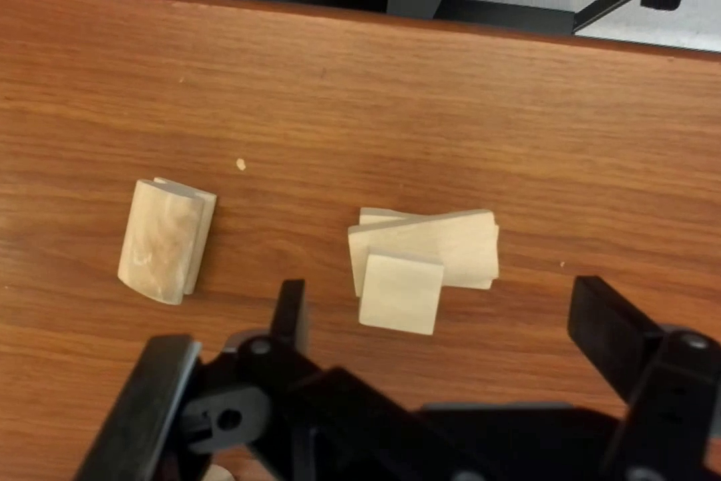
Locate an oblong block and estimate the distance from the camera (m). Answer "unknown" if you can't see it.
x=462, y=248, 0.221 m

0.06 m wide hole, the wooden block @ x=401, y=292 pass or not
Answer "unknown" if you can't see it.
Yes.

